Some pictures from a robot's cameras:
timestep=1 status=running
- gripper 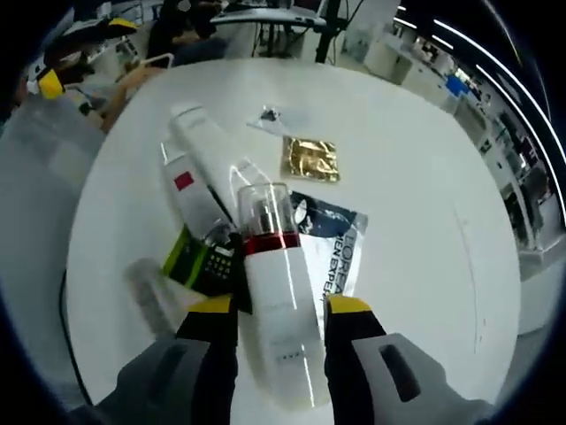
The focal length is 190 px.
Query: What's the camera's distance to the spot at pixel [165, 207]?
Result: Measured from the camera, the spot at pixel [165, 207] is 16.0 centimeters away.
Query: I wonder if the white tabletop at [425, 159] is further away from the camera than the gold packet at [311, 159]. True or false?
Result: true
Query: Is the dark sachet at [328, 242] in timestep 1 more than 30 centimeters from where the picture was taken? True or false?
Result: false
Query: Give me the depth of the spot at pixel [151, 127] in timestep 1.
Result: Measured from the camera, the spot at pixel [151, 127] in timestep 1 is 20.7 centimeters away.
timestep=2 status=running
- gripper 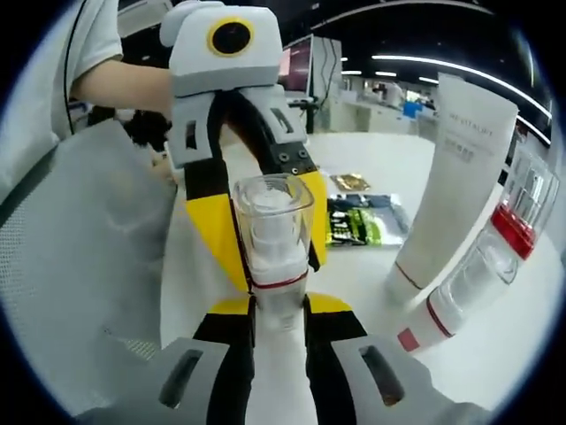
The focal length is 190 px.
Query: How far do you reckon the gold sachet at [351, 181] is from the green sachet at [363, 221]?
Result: The straight-line distance between the gold sachet at [351, 181] and the green sachet at [363, 221] is 12.1 centimeters.
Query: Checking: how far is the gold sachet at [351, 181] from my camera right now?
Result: As far as I can tell, the gold sachet at [351, 181] is 32.9 centimeters from the camera.
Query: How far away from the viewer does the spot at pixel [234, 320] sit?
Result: The spot at pixel [234, 320] appears at a camera distance of 7.7 centimeters.
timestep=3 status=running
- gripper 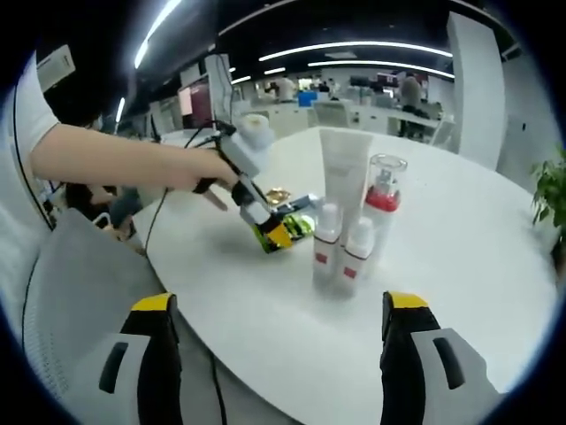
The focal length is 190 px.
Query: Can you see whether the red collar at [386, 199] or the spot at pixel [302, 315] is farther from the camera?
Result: Checking the red collar at [386, 199] against the spot at pixel [302, 315], the farther from the camera turns out to be the spot at pixel [302, 315].
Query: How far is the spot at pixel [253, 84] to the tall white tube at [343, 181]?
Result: A straight line from the spot at pixel [253, 84] to the tall white tube at [343, 181] would be 565.8 centimeters long.
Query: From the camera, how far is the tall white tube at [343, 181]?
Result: In this image, the depth of the tall white tube at [343, 181] is roughly 20.8 centimeters.
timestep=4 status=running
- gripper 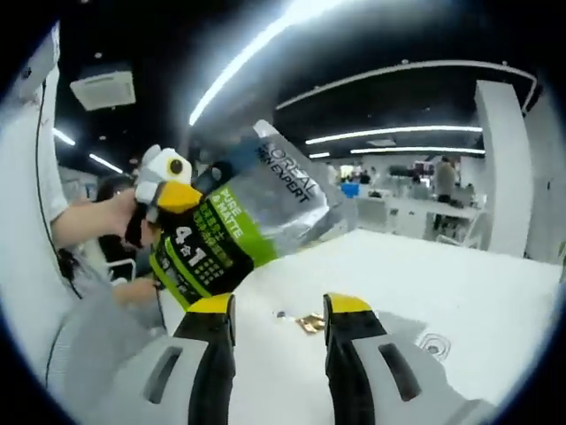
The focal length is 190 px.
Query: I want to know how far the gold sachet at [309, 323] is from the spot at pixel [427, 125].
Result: The real-world distance between the gold sachet at [309, 323] and the spot at pixel [427, 125] is approximately 486.9 centimeters.
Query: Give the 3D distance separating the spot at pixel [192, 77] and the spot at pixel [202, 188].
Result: The real-world distance between the spot at pixel [192, 77] and the spot at pixel [202, 188] is approximately 288.8 centimeters.
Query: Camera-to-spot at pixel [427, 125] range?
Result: From where the picture was taken, the spot at pixel [427, 125] is about 300.6 centimeters away.
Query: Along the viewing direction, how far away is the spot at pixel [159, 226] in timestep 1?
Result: Seen from the camera, the spot at pixel [159, 226] in timestep 1 lies at a depth of 15.1 centimeters.
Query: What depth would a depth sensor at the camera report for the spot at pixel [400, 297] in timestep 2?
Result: The picture puts the spot at pixel [400, 297] in timestep 2 at a depth of 13.7 centimeters.
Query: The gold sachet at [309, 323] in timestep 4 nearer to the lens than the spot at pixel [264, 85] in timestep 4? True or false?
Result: true
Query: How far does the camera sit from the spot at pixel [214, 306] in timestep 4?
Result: The camera sees the spot at pixel [214, 306] in timestep 4 at a depth of 8.9 centimeters.
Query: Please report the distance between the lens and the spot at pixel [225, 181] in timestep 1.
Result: Relative to the camera, the spot at pixel [225, 181] in timestep 1 sits at a depth of 16.3 centimeters.
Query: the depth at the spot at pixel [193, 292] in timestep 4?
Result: The estimated depth of the spot at pixel [193, 292] in timestep 4 from the camera is 12.4 centimeters.
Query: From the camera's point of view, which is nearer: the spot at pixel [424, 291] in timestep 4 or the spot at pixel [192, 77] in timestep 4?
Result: In the depth comparison of the spot at pixel [424, 291] in timestep 4 and the spot at pixel [192, 77] in timestep 4, the closer one is the spot at pixel [424, 291] in timestep 4.
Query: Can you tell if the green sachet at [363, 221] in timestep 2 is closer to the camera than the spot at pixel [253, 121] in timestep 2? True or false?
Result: false
